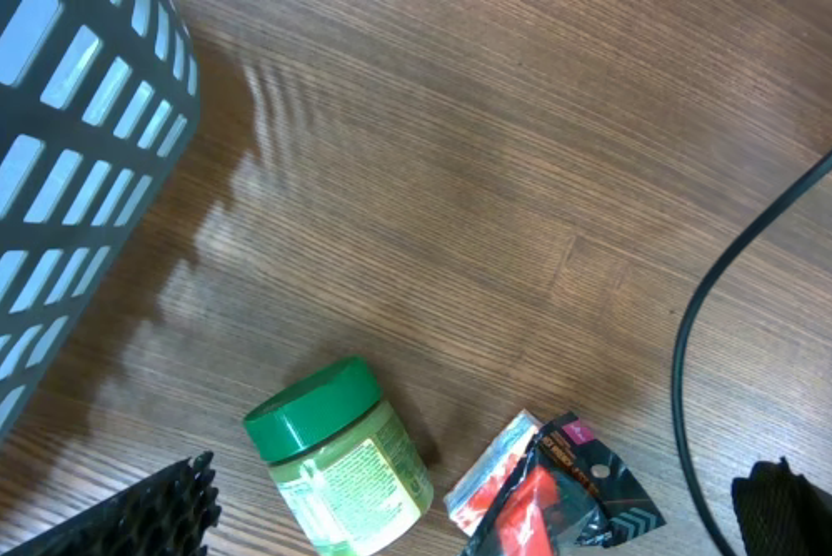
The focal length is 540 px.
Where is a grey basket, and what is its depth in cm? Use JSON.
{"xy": [70, 94], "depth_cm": 15.5}
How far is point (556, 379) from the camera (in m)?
0.328
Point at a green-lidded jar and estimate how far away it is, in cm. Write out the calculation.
Location: (327, 433)
Opposite edges: (284, 496), (403, 429)
Size in pixels = sqrt((403 - 284)**2 + (496 - 429)**2) = 137 px
Actual size ~ 6.3 cm
Distance = focal length * actual size / size in pixels = 540 * 6.3 / 137 = 24.8 cm
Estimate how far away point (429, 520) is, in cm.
32.1
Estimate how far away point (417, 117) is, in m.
0.305
